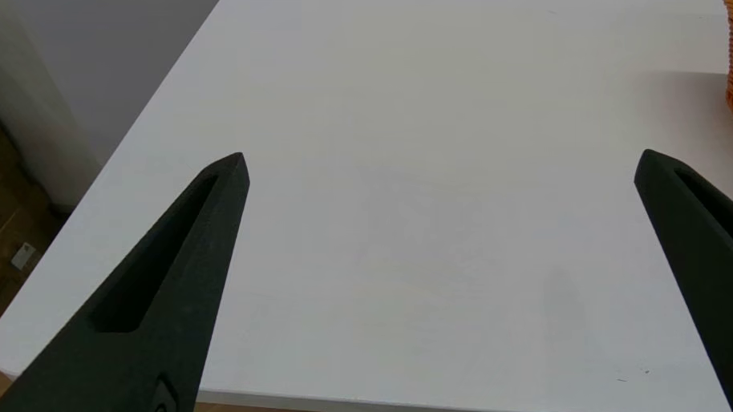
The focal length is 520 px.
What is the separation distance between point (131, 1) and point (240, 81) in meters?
0.429

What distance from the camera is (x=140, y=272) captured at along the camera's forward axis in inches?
3.44

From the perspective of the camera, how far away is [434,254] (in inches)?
13.37

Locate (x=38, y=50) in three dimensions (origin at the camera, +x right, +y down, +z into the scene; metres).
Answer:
(-0.530, -0.254, 0.876)

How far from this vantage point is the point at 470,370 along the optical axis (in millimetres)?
286

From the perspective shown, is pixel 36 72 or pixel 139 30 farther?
pixel 36 72

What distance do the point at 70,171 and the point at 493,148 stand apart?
3.296ft

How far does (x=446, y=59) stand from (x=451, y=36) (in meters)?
0.044

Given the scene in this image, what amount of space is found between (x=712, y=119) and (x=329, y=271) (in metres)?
0.362

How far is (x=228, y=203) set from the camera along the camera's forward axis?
0.108 m

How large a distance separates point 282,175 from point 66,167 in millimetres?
906

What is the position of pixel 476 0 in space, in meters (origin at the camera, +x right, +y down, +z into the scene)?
(0.127, -0.237, 0.579)

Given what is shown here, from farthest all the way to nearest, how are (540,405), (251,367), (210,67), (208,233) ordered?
(210,67) > (251,367) > (540,405) > (208,233)

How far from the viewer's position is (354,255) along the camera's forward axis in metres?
0.342

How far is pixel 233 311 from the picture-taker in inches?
12.46

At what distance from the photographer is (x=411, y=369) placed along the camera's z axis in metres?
0.288

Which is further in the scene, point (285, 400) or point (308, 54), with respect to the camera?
point (308, 54)

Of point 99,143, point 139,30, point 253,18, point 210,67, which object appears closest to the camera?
point 210,67

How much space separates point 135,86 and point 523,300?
81.7 centimetres

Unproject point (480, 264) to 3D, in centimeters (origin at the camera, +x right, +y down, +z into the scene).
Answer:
(7.5, 3.8, 33.3)

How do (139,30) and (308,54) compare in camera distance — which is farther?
(139,30)

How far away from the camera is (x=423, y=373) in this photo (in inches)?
11.26

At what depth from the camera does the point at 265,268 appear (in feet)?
1.107
